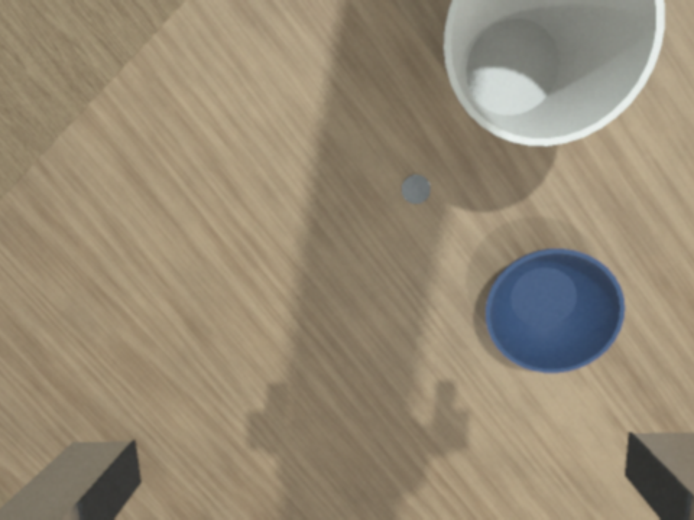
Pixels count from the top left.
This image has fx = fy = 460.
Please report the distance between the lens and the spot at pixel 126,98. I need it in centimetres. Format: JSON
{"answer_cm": 34.4}
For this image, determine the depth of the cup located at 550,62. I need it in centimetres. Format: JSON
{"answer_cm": 28.5}
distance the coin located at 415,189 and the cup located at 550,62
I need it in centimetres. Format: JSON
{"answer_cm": 11.5}
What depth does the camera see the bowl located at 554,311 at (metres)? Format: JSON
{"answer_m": 0.326}
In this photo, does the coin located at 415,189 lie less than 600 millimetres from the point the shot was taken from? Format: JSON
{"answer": true}
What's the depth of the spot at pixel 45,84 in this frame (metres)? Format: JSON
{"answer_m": 1.190}
